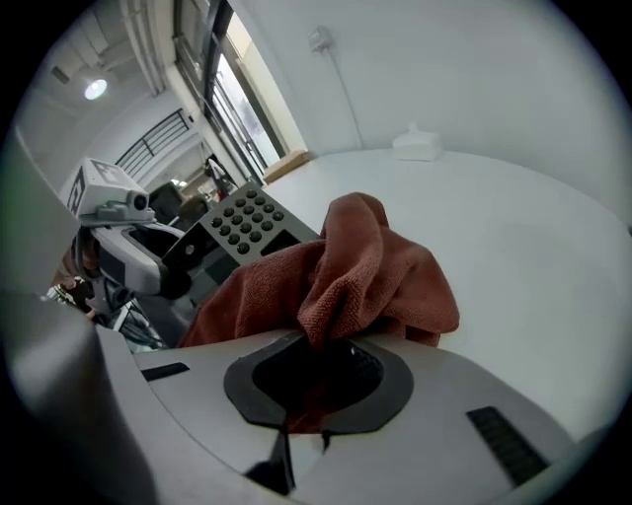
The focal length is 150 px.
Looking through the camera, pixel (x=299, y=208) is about 13 inches away.
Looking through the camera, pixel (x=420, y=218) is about 7 inches away.
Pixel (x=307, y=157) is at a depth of 31 inches.
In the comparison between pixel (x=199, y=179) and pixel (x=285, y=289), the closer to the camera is pixel (x=285, y=289).
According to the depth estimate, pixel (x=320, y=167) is 22 inches from the camera.
